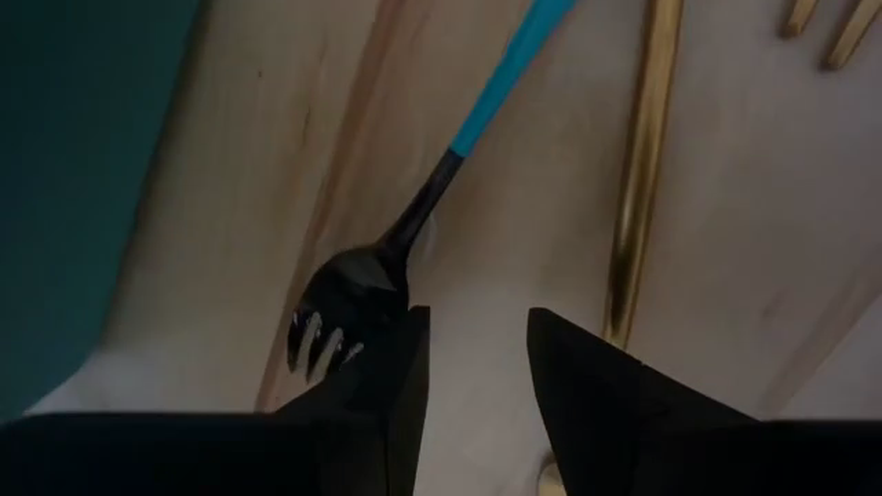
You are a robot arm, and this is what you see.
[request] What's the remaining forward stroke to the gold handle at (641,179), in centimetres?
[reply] 0.7
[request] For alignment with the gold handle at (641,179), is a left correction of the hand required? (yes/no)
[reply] No.
